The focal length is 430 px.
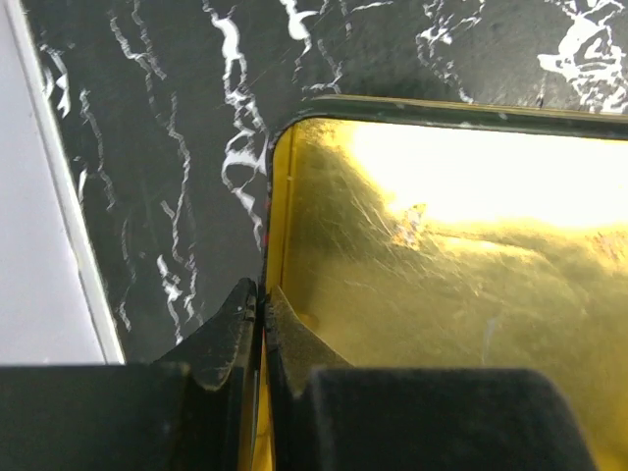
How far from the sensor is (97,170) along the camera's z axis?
0.231 meters

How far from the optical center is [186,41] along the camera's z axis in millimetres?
201

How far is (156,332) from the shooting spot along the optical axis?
0.812 ft

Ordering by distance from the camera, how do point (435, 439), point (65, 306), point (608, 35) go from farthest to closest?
point (65, 306) → point (608, 35) → point (435, 439)

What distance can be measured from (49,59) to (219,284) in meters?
0.159

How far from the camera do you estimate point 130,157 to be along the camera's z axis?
0.735ft

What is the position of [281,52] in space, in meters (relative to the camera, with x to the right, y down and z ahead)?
(-0.015, -0.083, 0.191)

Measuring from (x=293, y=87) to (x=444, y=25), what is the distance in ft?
0.215

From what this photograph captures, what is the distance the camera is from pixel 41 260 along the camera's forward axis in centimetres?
25.6

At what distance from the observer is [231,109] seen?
0.203 metres

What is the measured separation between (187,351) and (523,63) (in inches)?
6.44

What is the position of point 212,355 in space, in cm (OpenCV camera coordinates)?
(-2.0, 2.3, 7.9)

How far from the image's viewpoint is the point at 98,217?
23.9 cm

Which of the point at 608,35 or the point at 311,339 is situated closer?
the point at 311,339

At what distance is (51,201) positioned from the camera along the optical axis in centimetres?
24.8

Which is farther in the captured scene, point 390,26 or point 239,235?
point 239,235

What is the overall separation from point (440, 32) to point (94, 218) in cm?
20.4
